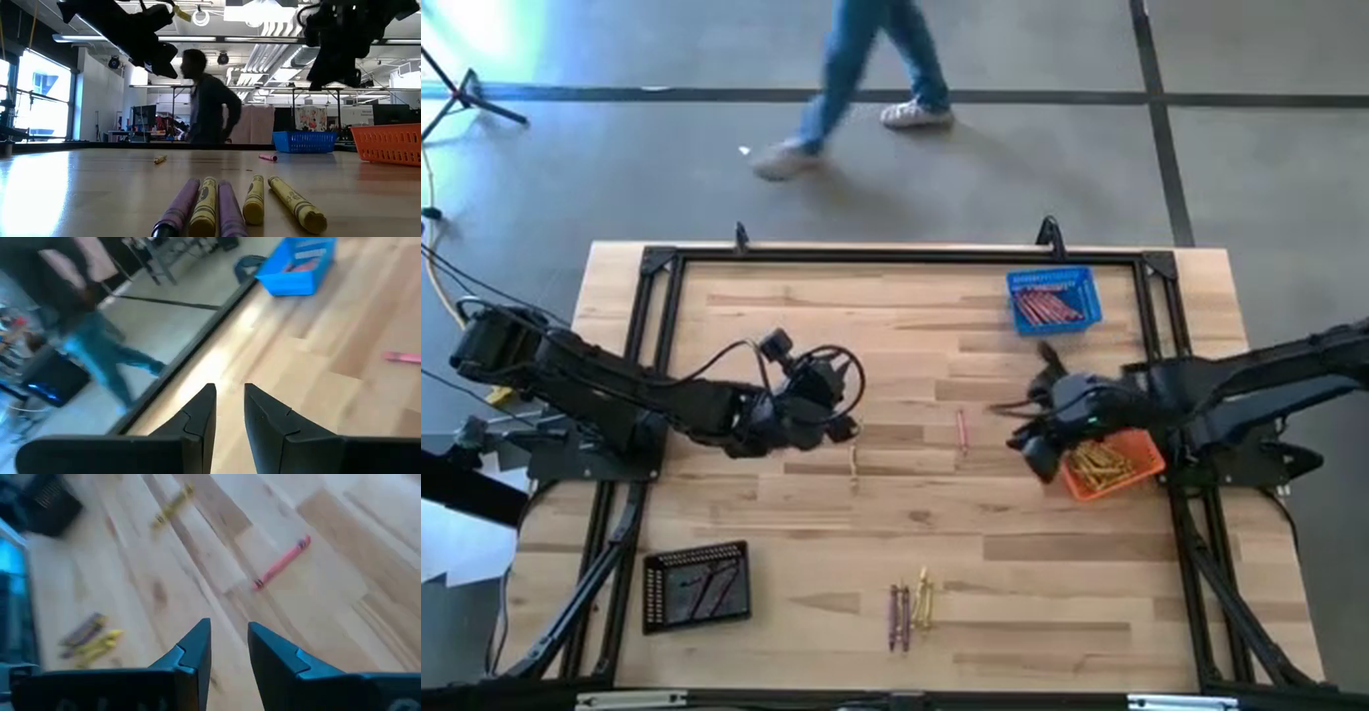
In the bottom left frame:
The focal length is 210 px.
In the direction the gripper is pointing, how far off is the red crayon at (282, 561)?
Around 0.135 m forward.
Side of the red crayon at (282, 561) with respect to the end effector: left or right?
Right.
